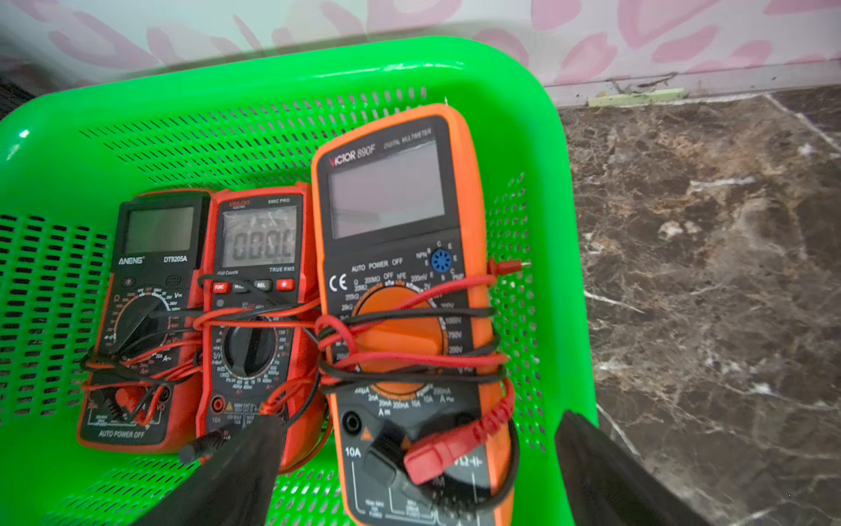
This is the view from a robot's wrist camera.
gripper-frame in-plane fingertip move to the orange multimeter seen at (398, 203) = 0.9 cm left and 5.2 cm up
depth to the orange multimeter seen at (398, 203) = 13.0 cm
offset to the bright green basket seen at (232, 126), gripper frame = 12.7 cm left, 7.6 cm up and 15.4 cm forward
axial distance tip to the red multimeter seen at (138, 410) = 6.6 cm
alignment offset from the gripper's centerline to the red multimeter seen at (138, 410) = 18.0 cm left and 7.5 cm down
